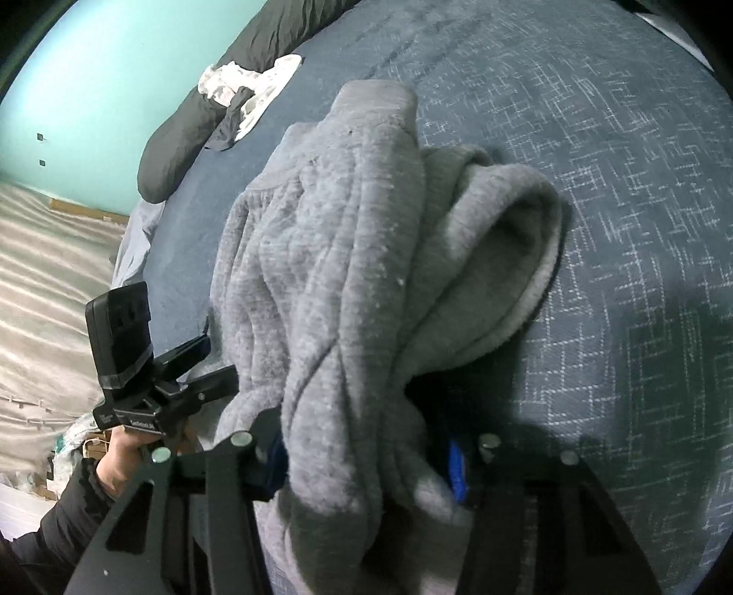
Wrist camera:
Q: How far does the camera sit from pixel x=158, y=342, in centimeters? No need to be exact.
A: Around 54 centimeters
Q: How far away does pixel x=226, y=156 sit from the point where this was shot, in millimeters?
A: Around 540 millimeters
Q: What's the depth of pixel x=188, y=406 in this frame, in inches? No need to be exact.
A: Around 6 inches
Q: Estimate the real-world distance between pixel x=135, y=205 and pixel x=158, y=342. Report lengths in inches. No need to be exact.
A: Around 59 inches
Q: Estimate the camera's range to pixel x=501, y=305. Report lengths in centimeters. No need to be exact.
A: Around 10 centimeters
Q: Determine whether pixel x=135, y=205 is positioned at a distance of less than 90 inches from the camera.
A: Yes
